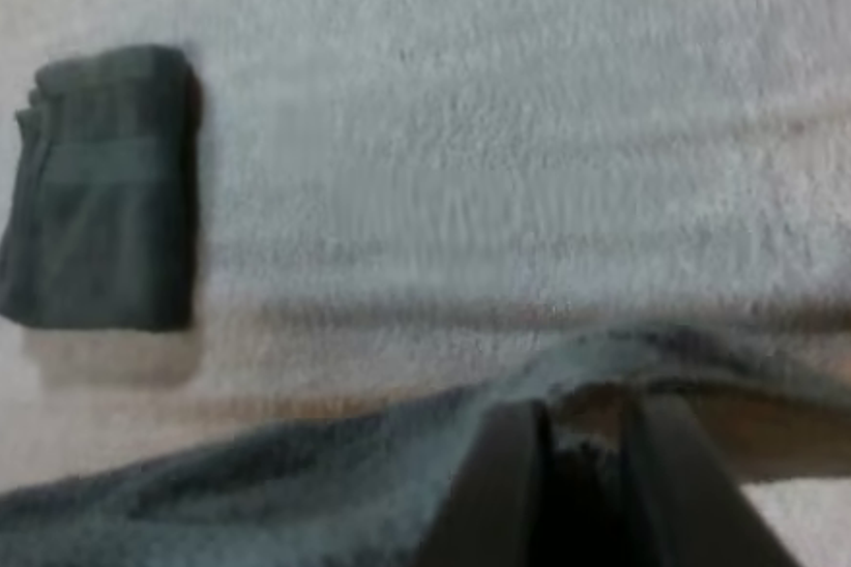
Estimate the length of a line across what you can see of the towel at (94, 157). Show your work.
True size ≈ 14.4 cm
Edges: (91, 328), (96, 56)
Size in the image = √((96 - 91)² + (328 - 56)²) = 272 px
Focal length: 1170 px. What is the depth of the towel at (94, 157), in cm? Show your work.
Depth = focal length × true size / size in the image = 1170 × 14.4 / 272 = 61.9 cm
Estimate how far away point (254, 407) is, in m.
0.583
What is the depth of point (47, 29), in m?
0.672
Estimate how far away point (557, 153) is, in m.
0.477
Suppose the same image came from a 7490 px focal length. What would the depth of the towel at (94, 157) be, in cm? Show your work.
Depth = focal length × true size / size in the image = 7490 × 14.4 / 272 = 396.5 cm
